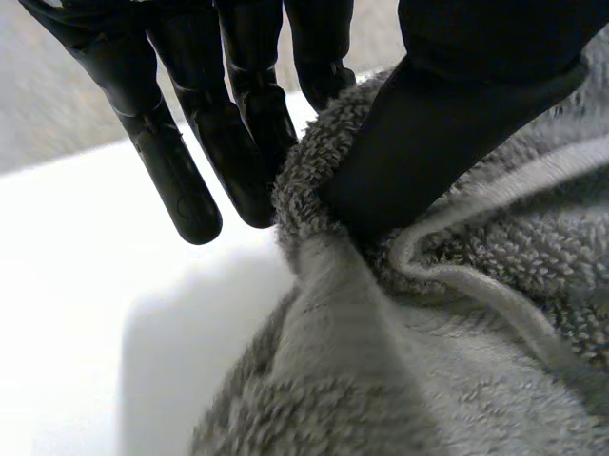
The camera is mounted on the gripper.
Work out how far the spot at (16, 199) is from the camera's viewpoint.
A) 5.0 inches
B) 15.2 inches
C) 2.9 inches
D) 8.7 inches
B

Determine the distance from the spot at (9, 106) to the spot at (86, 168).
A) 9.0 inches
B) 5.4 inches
B

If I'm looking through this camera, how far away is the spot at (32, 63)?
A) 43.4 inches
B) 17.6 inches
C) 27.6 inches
B

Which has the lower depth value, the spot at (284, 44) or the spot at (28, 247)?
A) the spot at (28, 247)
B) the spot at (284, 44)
A

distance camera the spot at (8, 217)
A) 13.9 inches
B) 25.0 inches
A

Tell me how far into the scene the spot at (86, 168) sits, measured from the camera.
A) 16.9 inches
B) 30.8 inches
A

